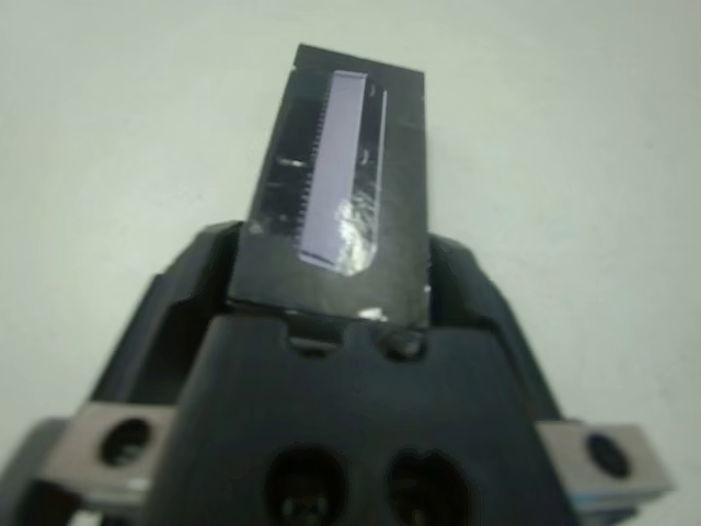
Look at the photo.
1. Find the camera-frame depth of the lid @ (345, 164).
Maybe 9.5 cm.
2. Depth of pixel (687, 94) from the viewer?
23.4 cm, roughly.
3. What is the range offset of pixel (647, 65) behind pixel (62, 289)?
Pixel (647, 65) is farther by 14.3 cm.
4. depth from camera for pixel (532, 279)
It's 12.7 cm away.
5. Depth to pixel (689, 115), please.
The depth is 21.8 cm.
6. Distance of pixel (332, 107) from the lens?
It's 10.6 cm away.
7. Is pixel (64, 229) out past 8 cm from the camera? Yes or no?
yes
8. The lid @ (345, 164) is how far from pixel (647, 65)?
Looks like 31.0 cm.
